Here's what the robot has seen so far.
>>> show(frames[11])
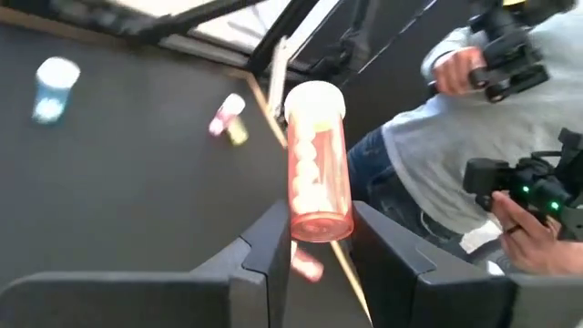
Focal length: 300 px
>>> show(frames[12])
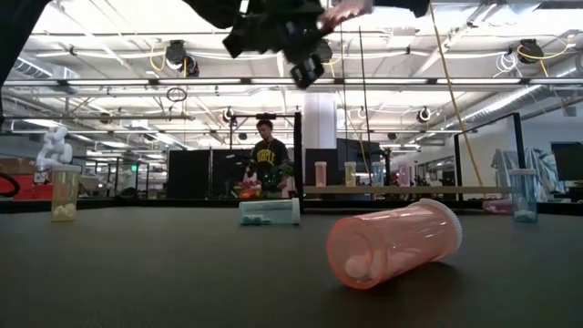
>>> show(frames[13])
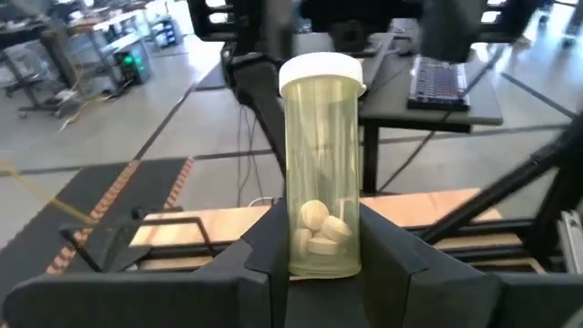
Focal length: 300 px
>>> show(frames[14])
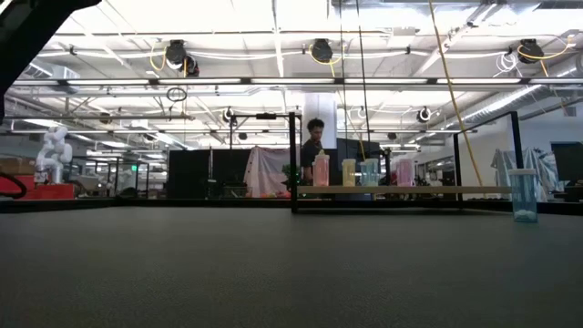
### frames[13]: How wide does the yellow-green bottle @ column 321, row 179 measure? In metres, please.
About 0.021 meters.

